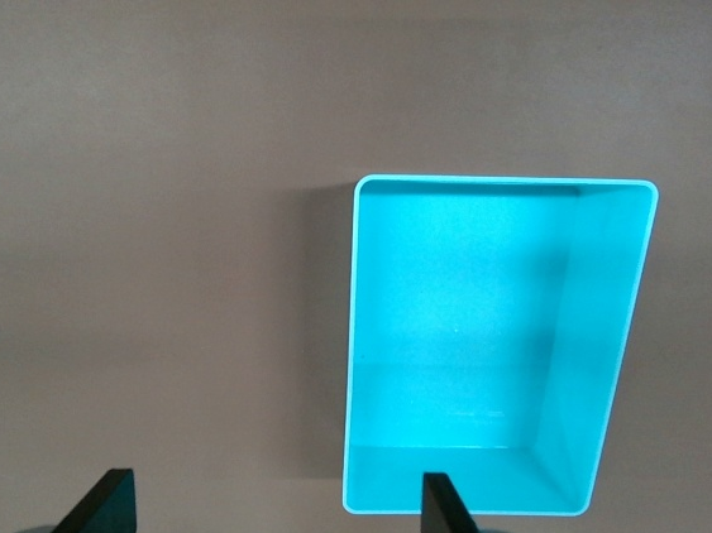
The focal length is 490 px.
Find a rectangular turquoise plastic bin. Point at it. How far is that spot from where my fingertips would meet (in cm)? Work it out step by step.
Where the fingertips would meet: at (283, 483), depth: about 16.4 cm
Rectangular turquoise plastic bin: at (496, 283), depth: about 50.3 cm
Forward = object depth - fingertip depth = 50.3 - 16.4 = 33.9 cm
Right of the fingertips: about 19.7 cm
Down from the fingertips: about -8.2 cm
Straight-line distance = sqrt(forward^2 + right^2 + down^2) = sqrt(33.9^2 + 19.7^2 + (-8.2)^2) = 40.1 cm
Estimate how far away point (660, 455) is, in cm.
56.1
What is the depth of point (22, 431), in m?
0.56
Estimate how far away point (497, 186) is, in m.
0.47
